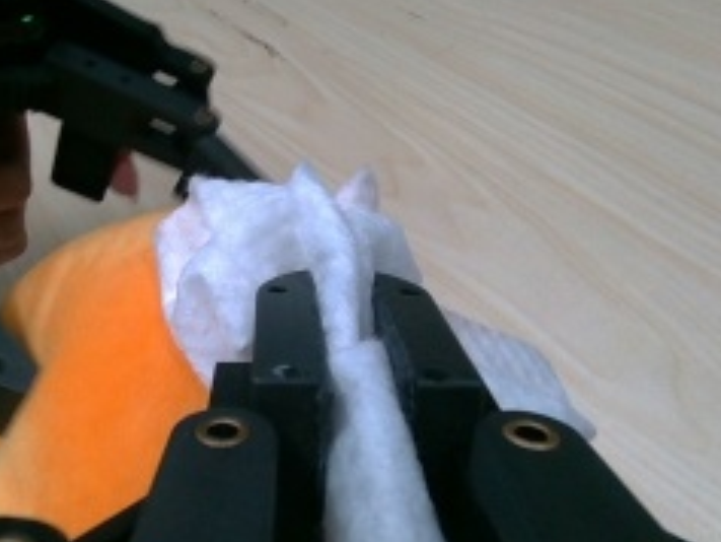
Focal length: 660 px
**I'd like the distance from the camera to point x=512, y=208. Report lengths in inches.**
10.8 in

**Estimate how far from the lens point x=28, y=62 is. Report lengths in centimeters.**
17.0 cm

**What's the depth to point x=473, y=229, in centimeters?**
26.7 cm

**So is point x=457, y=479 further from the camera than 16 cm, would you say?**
no

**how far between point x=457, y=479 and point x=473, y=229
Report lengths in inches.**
7.9 in

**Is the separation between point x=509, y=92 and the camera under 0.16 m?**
no

